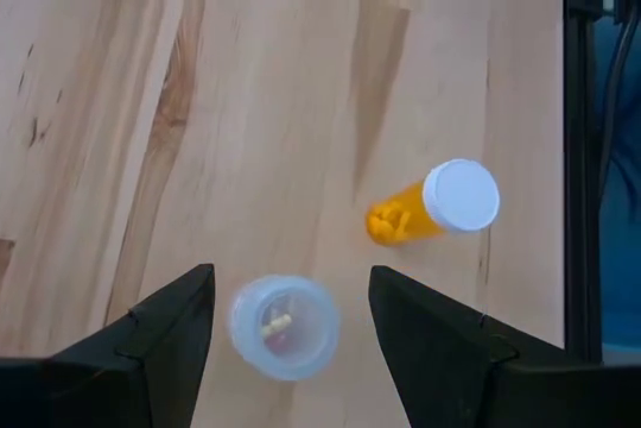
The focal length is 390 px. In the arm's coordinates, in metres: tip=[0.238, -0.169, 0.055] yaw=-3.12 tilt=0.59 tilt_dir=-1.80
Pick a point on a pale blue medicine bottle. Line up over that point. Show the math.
Pale blue medicine bottle: pixel (284, 327)
Where the gripper would land: (262, 292)
Error right in the picture ≈ 0.012 m
Error up in the picture ≈ -0.015 m
Picture right, in the arm's axes = (cos(yaw), sin(yaw)) = (cos(-3.12), sin(-3.12)) = (-1.000, -0.022)
Picture up, in the arm's axes = (-sin(yaw), cos(yaw)) = (0.022, -1.000)
Move = error right × picture right + error up × picture up = 0.012 × (-1.000, -0.022) + (-0.015) × (0.022, -1.000) = (-0.012, 0.015) m
Goal = tip + move = (0.238, -0.169) + (-0.012, 0.015) = (0.226, -0.154) m
Distance to move = √((-0.012)² + 0.015²) = 0.019 m
Lined up before the move (within 0.02 m)? 0.019 < 0.02, so yes
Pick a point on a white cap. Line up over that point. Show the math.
White cap: pixel (435, 208)
Where the gripper would land: (262, 292)
Error right in the picture ≈ 0.054 m
Error up in the picture ≈ 0.028 m
Picture right, in the arm's axes = (cos(yaw), sin(yaw)) = (cos(-3.12), sin(-3.12)) = (-1.000, -0.022)
Picture up, in the arm's axes = (-sin(yaw), cos(yaw)) = (0.022, -1.000)
Move = error right × picture right + error up × picture up = 0.054 × (-1.000, -0.022) + 0.028 × (0.022, -1.000) = (-0.053, -0.029) m
Goal = tip + move = (0.238, -0.169) + (-0.053, -0.029) = (0.185, -0.198) m
Distance to move = √((-0.053)² + (-0.029)²) = 0.060 m
Lined up before the move (within 0.02 m)? 0.060 ≥ 0.02, so no
